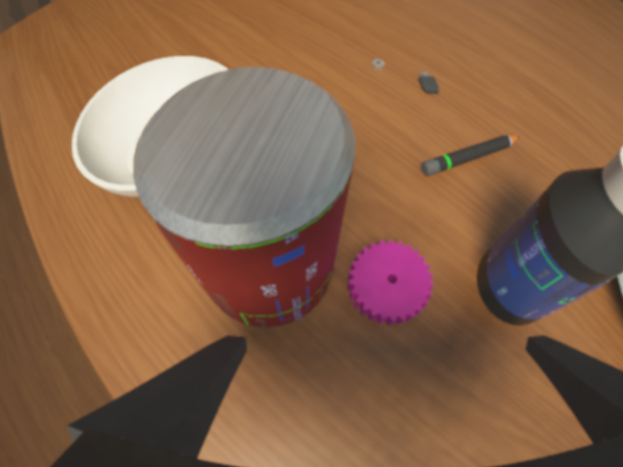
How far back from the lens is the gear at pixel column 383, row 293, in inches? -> The gear at pixel column 383, row 293 sits about 7 inches away.
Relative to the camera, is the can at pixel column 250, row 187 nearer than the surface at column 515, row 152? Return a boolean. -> True
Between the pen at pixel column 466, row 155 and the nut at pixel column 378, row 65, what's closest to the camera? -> The pen is closest.
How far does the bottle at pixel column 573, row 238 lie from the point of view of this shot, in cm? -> 12 centimeters, roughly.
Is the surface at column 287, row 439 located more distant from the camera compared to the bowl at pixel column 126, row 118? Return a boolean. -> False
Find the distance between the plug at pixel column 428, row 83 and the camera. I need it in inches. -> The camera is 11 inches from the plug at pixel column 428, row 83.
